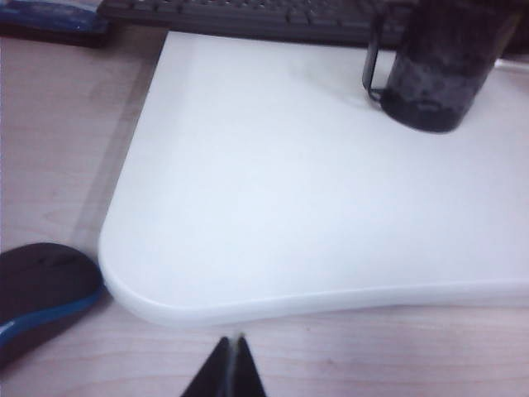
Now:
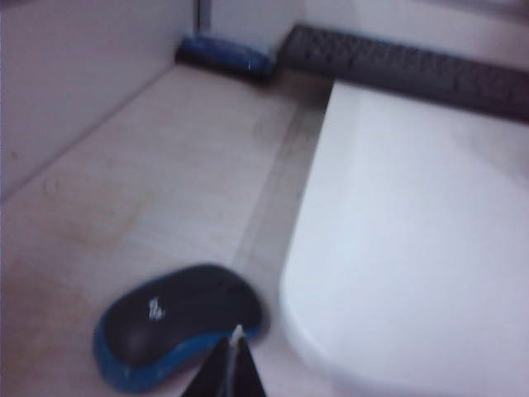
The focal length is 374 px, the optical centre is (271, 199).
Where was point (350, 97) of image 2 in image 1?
[184, 44]
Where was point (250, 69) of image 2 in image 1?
[80, 29]
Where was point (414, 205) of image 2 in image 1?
[246, 140]
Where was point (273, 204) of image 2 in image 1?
[117, 169]
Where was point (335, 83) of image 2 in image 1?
[170, 32]
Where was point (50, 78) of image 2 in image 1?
out of view
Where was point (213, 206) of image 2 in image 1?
[46, 184]
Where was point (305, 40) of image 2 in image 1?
out of view
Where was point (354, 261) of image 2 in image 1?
[180, 205]
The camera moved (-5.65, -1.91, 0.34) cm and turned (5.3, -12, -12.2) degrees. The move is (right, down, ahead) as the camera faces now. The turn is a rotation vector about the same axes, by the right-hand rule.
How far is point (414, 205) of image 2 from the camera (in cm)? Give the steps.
In image 1: (246, 140)
Lens distortion: small
Without the rotation = (246, 140) rotated by (-5.3, 12, 12.2) degrees = (333, 179)
Shift in x = 333 - 414 = -81 px
Pixels from centre = 333 - 271 = 62 px
Depth = (focal length × move right - pixels from centre × move ahead) / shift = (374 × (-5.65) - 62 × 0.34) / (-81) = (-2113.1 - 21.08) / (-81) = -2134.18 / (-81) = 26.3 cm
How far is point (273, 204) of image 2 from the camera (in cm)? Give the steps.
In image 1: (117, 169)
Lens distortion: small
Without the rotation = (117, 169) rotated by (-5.3, 12, 12.2) degrees = (208, 182)
Shift in x = 208 - 273 = -65 px
Pixels from centre = 208 - 271 = -63 px
Depth = (focal length × move right - pixels from centre × move ahead) / shift = (374 × (-5.65) - (-63) × 0.34) / (-65) = (-2113.1 - (-21.42)) / (-65) = -2091.68 / (-65) = 32.2 cm
